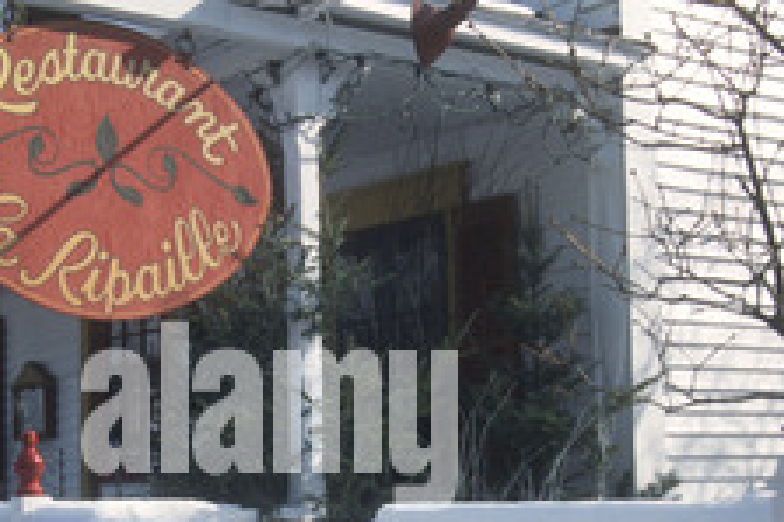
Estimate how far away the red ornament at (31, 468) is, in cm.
489.1
